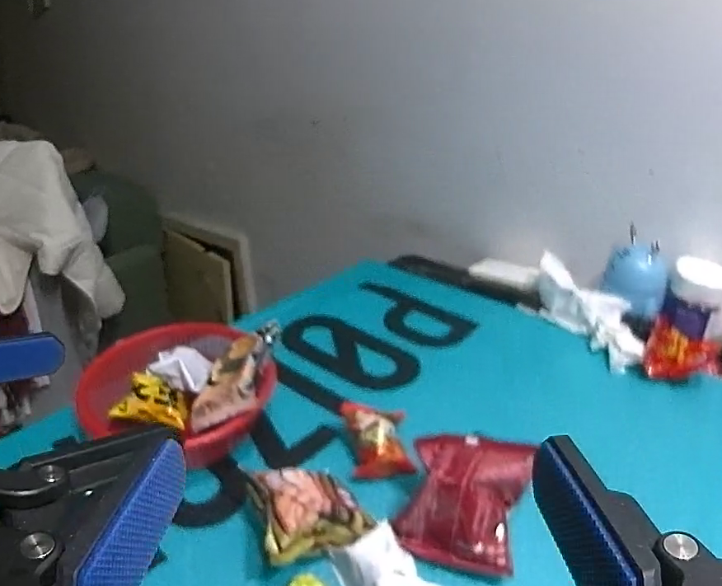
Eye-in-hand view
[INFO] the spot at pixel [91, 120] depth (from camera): 148.4 cm.
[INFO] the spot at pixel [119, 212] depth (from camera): 124.1 cm.
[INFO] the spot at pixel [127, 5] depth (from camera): 112.3 cm.
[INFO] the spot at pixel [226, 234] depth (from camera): 114.3 cm.
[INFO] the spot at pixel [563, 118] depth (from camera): 57.8 cm.
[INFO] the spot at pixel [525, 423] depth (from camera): 43.4 cm.
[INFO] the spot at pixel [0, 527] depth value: 7.9 cm.
